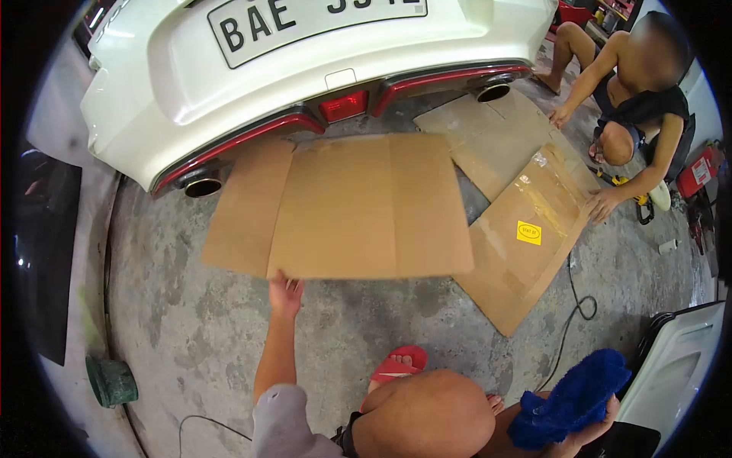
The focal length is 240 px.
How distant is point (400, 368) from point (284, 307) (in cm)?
33.3

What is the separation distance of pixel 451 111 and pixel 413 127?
0.627ft

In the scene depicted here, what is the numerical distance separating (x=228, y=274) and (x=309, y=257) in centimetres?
37.6

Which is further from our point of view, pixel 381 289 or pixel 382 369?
pixel 381 289

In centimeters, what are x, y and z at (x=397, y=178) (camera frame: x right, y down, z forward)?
(6.1, -14.6, 68.7)

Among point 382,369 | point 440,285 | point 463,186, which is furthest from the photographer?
point 463,186

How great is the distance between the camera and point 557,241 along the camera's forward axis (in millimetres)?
634

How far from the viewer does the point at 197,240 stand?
2.421ft

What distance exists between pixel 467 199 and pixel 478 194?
0.157 ft

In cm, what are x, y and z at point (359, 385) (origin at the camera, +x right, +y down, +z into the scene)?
(-5.1, 45.1, 56.2)

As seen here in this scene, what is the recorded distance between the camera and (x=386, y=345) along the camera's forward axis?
0.60 meters

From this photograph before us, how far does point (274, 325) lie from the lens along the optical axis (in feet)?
1.44

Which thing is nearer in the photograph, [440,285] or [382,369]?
[382,369]

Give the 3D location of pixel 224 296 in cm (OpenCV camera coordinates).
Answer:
(-53.0, 23.8, 66.0)

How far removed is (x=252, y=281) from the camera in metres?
0.68

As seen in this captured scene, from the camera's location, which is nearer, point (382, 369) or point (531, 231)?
point (382, 369)

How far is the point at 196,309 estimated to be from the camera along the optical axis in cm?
64.6

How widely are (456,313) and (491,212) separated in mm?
338

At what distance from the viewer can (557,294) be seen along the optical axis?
60.2 cm

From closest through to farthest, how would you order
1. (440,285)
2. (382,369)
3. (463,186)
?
1. (382,369)
2. (440,285)
3. (463,186)

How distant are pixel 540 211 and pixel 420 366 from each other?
2.075 ft

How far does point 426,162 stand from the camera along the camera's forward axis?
71.7cm

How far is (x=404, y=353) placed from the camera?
0.56m
